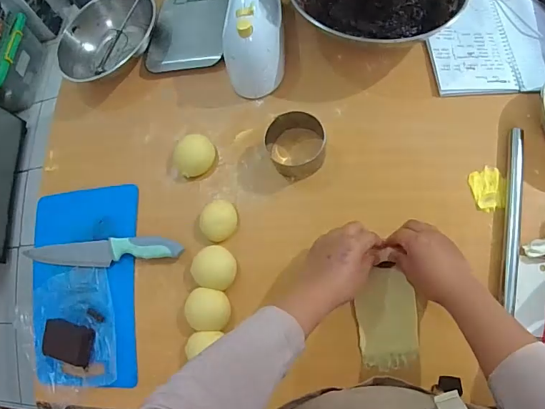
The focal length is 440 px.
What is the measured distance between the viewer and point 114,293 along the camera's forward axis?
610mm

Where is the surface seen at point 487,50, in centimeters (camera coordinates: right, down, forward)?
(32.5, -26.6, 62.3)

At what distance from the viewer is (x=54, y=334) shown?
57.3 centimetres

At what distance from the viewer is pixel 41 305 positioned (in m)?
0.64

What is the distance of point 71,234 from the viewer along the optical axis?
0.65 metres

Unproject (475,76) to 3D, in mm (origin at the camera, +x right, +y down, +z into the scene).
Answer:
(297, -210, 610)

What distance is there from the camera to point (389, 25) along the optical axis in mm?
623

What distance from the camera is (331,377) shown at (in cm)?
54.2

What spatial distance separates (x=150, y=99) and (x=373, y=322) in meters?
0.49

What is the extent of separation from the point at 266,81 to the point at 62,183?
368 mm

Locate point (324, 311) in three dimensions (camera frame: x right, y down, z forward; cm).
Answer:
(5.7, 11.9, 48.0)

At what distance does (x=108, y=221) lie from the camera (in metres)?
0.64

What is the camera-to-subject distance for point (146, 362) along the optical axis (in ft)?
1.93

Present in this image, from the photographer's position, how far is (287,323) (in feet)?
1.36

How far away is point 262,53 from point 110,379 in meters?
0.49
